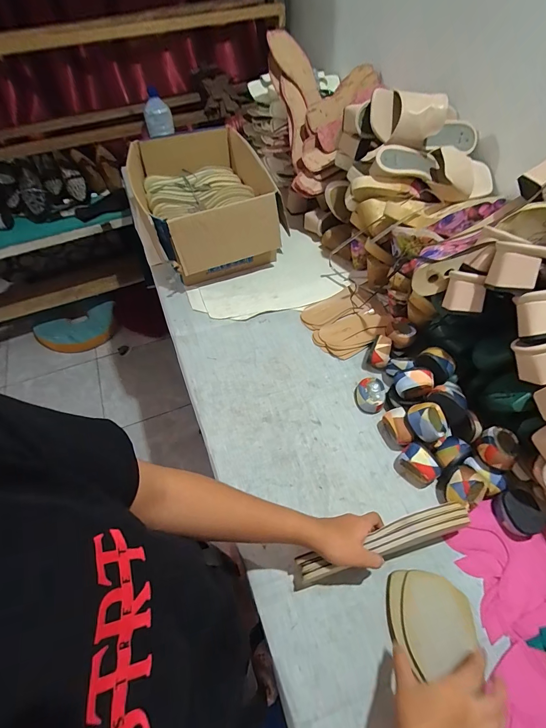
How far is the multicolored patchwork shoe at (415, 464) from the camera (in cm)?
55.5
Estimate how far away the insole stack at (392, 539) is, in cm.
47.6
